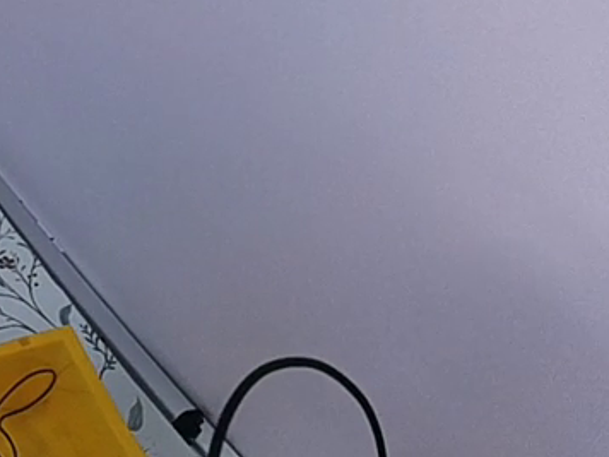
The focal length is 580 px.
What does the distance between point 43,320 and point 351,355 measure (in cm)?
25.5

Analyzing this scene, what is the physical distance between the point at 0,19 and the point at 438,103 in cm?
43.7

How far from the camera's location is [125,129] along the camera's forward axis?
424 mm

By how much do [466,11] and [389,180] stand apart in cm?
9.8

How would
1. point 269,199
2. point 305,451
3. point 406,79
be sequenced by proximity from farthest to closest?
1. point 305,451
2. point 269,199
3. point 406,79

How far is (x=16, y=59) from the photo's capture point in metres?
0.491

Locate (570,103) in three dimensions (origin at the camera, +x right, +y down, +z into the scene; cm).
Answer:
(12.1, -5.8, 24.4)

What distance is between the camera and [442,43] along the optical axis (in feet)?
0.891

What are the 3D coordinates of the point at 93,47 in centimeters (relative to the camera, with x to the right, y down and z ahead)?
(-16.0, -14.5, 42.0)

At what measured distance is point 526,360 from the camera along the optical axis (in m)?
0.286

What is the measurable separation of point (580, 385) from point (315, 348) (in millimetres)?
169

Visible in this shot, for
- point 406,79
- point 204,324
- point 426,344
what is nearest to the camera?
point 406,79

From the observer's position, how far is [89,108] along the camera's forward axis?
44.2 cm

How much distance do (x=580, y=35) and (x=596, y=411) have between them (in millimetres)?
182

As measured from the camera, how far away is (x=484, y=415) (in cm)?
30.8

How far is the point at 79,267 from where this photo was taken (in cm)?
51.3

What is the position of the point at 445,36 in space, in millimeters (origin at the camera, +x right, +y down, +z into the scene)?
(70, -93, 270)

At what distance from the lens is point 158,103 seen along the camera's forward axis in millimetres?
395

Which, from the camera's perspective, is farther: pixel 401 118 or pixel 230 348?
pixel 230 348

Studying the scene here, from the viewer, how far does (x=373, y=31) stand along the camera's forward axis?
29.0 centimetres

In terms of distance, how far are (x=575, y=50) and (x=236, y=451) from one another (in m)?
0.376

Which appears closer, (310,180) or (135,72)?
(310,180)

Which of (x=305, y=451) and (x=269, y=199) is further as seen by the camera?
(x=305, y=451)
